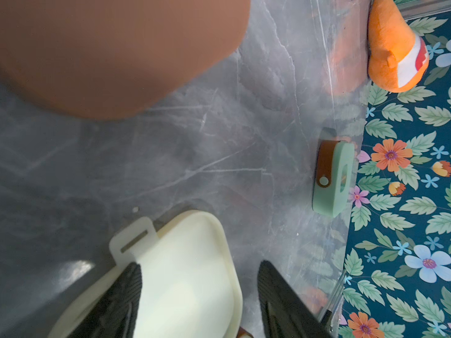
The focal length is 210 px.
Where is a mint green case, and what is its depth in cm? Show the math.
Location: (330, 197)
Edges: (327, 215), (338, 142)
Size in the image = √((338 - 327)² + (215 - 142)²) = 74 px
Actual size ≈ 10.1 cm
Depth = focal length · actual size / size in the image = 210 · 10.1 / 74 = 28.7 cm
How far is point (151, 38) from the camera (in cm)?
6.7
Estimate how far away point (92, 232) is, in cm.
8.7
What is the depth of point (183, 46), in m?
0.076
